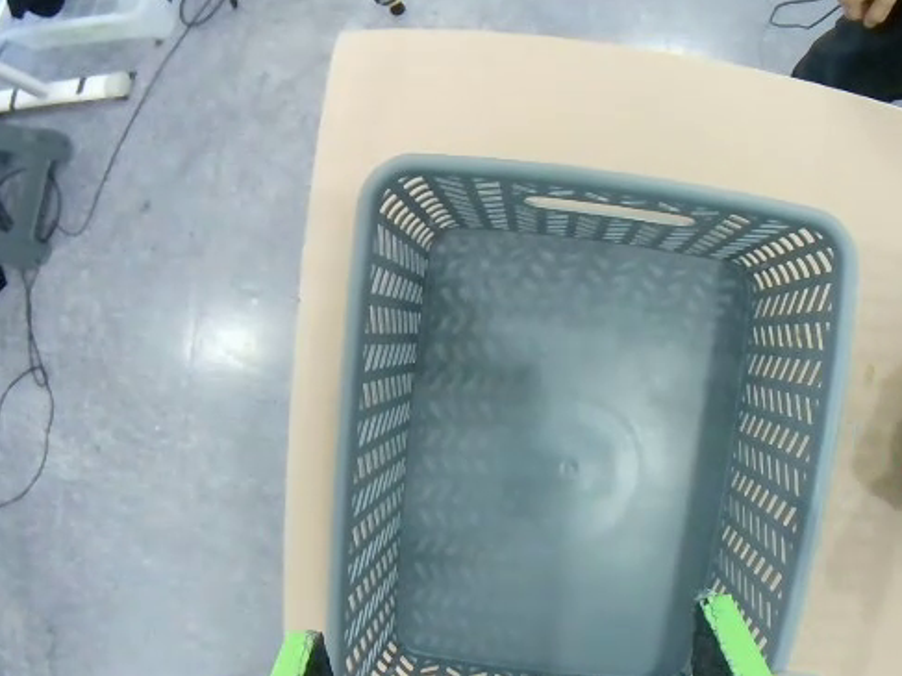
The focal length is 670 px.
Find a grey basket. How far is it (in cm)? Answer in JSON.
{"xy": [593, 358], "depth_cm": 40.1}
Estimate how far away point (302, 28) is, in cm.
118.5
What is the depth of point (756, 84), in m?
0.377
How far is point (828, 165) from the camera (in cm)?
38.3
